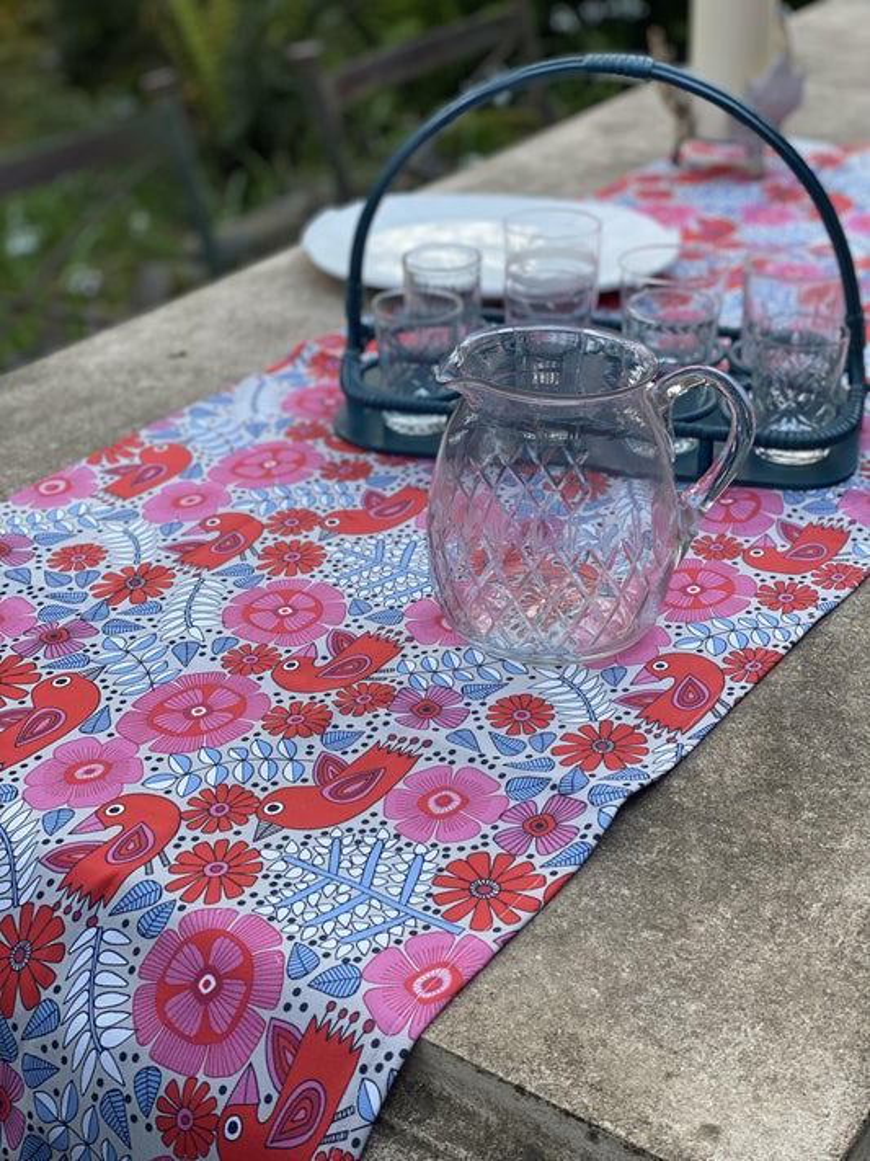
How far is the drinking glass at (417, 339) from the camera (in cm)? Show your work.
Endpoints: (436, 291), (436, 401)
Actual size ≈ 9.7 cm
Apparent size = 401 − 291 = 110 px
Focal length ≈ 1340 px
Distance from the camera = focal length × actual size / apparent size = 1340 × 9.7 / 110 = 118.2 cm
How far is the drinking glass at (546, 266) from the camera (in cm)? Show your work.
Endpoints: (552, 208), (552, 323)
Actual size ≈ 11.0 cm
Apparent size = 323 − 208 = 115 px
Distance from the camera = focal length × actual size / apparent size = 1340 × 11.0 / 115 = 128.2 cm
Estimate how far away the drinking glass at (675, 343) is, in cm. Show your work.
Endpoints: (682, 280), (677, 455)
Actual size ≈ 15.3 cm
Apparent size = √((682 − 677)² + (455 − 280)²) = 175 px
Distance from the camera = focal length × actual size / apparent size = 1340 × 15.3 / 175 = 117.2 cm
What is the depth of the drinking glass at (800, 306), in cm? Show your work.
Endpoints: (752, 253), (752, 365)
Actual size ≈ 9.8 cm
Apparent size = 365 − 253 = 112 px
Distance from the camera = focal length × actual size / apparent size = 1340 × 9.8 / 112 = 117.3 cm
